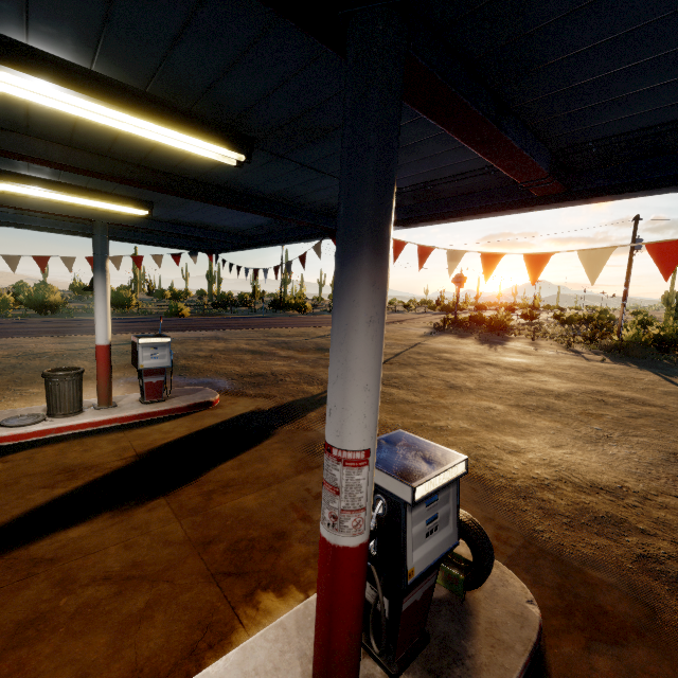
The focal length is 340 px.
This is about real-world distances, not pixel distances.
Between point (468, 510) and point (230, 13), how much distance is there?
5640 millimetres

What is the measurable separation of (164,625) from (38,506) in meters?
2.74

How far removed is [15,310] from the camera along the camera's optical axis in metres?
24.6

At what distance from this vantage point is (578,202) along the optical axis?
364cm

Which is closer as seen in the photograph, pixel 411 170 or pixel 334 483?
pixel 334 483

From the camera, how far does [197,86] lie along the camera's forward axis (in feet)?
8.05

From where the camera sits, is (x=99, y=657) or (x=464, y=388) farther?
(x=464, y=388)

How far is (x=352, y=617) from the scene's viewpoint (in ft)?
5.95

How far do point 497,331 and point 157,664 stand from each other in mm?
27582

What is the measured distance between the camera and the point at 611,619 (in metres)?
3.19

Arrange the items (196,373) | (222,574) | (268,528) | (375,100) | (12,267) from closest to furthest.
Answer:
(375,100)
(222,574)
(268,528)
(12,267)
(196,373)

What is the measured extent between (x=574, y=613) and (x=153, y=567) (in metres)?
4.17

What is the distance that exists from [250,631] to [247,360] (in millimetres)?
10985

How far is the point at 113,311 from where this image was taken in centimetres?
2648

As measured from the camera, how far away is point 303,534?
13.4 ft

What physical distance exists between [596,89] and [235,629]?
490 centimetres

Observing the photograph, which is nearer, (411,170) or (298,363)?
(411,170)

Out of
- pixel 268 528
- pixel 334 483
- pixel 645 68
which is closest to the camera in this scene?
pixel 334 483

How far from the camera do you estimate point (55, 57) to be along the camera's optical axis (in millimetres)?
2230

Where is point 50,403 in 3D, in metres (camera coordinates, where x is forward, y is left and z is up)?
(6.54, 5.57, -1.24)

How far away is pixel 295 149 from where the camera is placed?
3434mm

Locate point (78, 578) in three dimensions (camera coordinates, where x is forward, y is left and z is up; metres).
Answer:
(3.29, 2.52, -2.33)

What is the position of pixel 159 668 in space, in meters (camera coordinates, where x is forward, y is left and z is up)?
(2.55, 1.35, -2.48)
